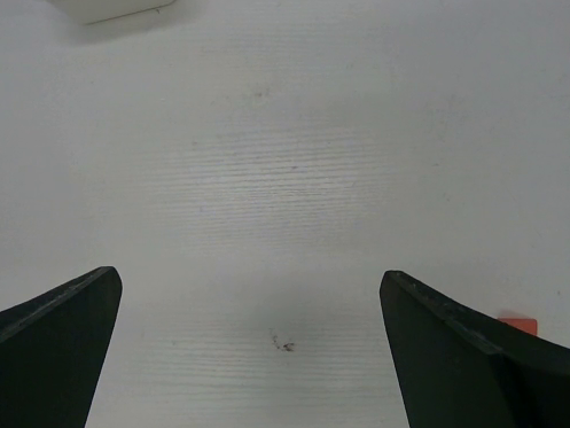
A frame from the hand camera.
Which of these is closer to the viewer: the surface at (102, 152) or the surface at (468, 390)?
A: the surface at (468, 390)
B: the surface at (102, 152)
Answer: A
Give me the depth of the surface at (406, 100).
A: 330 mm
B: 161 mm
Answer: A
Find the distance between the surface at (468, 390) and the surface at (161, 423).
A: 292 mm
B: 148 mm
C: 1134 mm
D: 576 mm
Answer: A
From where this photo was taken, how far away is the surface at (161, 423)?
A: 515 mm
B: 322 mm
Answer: B
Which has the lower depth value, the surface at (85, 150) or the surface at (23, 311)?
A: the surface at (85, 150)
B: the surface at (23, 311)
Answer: B
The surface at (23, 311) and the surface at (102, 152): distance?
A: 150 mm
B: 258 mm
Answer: B
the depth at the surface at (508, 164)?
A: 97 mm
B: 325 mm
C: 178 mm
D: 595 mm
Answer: B
